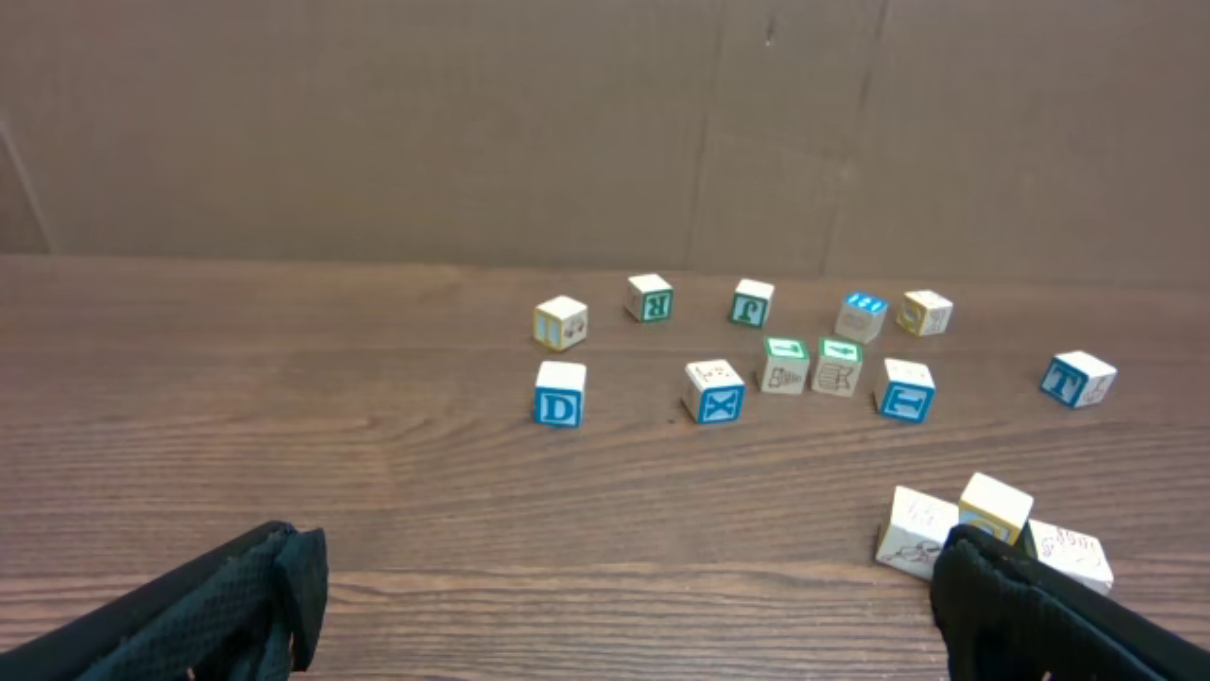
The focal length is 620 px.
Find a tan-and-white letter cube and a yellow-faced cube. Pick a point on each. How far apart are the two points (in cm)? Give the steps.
Tan-and-white letter cube: at (921, 519), depth ≈ 30.3 cm
Yellow-faced cube: at (560, 314), depth ≈ 46.5 cm
Offset in the image plane ≈ 22.0 cm
Depth offset = 46.5 − 30.3 = 16.2 cm
Distance = √(offset in the image plane² + depth offset²) = √(22.0² + 16.2²) = 27.3 cm
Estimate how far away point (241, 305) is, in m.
0.510
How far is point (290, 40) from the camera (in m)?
0.523
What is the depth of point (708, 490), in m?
0.353
